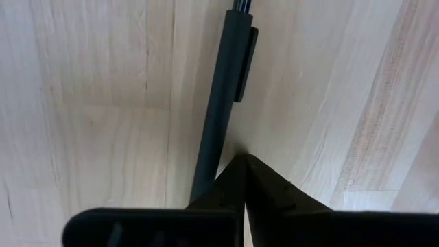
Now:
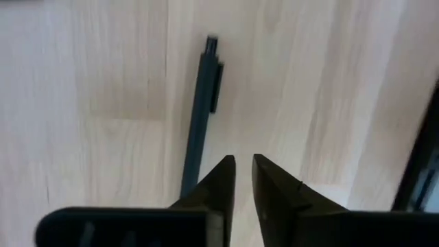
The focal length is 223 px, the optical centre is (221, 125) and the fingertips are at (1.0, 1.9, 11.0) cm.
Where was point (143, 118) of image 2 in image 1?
[140, 105]
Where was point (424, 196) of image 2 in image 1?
out of view
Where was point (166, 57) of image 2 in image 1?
[174, 15]
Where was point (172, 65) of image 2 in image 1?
[183, 28]
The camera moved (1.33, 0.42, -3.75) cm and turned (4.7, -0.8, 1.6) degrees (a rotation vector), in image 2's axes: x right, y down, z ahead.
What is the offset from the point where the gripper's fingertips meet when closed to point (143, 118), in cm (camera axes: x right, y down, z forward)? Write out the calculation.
Same point in image 1: (140, 105)
Lens distortion: small
With the camera's turn undone = (140, 105) rotated by (-4.7, 0.8, -1.6) degrees = (144, 126)
Parallax in y = 126 - 118 = 8 px, too small to triangulate
Depth: about 13.1 cm
Right of the camera = (x - centre x) * depth / focal length = (143 - 221) * 13.1 / 223 = -4.6 cm
Down from the camera = (y - centre y) * depth / focal length = (118 - 125) * 13.1 / 223 = -0.4 cm
From the fingertips = (right, down, depth) - fingertips = (-4.6, -0.4, 13.1) - (1.0, 1.9, 11.0) = (-5.6, -2.3, 2.1) cm
Between the fingers? no
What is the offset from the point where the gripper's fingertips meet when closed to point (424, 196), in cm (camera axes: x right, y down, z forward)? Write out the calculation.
Same point in image 1: out of view, so can't triangulate
Depth: about 17.5 cm
Right of the camera: about 16.2 cm
Down from the camera: about 5.7 cm
From the fingertips = (right, down, depth) - fingertips = (16.2, 5.7, 17.5) - (1.0, 1.9, 11.0) = (15.2, 3.8, 6.5) cm
Between the fingers? no
